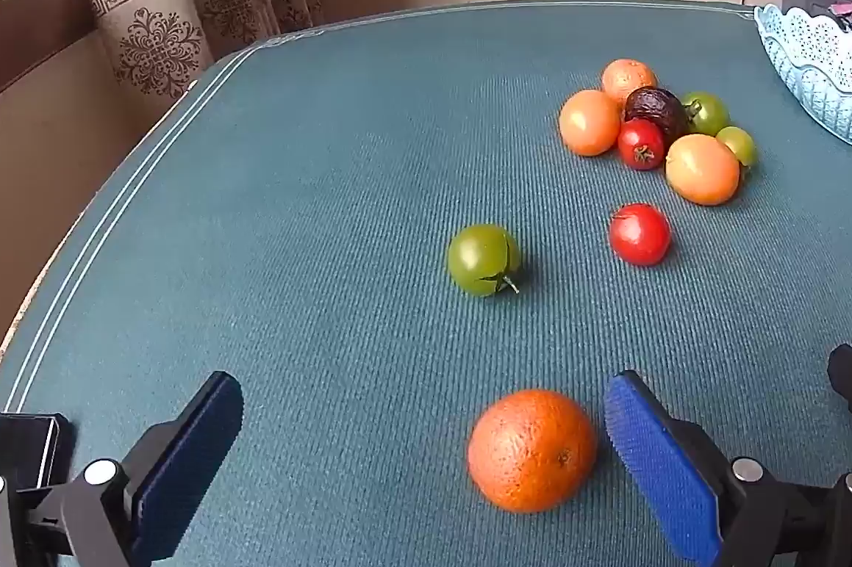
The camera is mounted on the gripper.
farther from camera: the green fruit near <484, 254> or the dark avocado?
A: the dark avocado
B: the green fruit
A
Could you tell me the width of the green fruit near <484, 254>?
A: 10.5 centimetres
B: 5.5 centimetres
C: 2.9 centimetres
C
